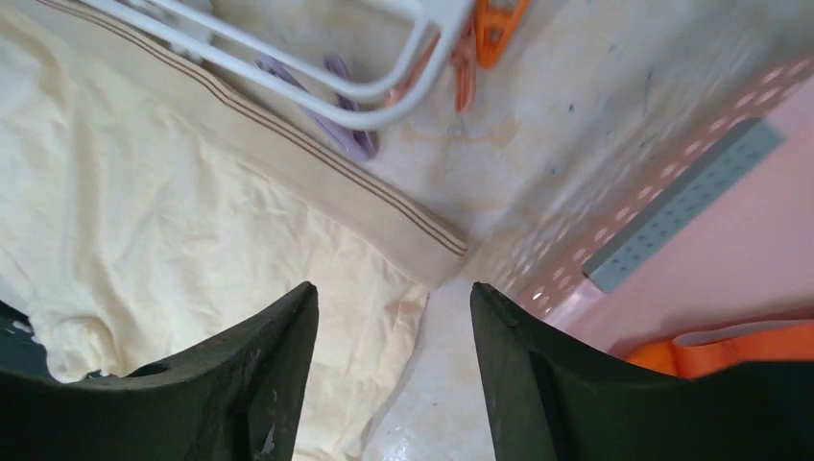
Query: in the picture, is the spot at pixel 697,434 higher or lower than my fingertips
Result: Lower.
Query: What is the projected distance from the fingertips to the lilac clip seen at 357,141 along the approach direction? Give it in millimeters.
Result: 117 mm.
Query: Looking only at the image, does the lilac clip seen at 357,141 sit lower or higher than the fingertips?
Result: Higher.
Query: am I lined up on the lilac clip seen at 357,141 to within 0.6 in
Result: No.
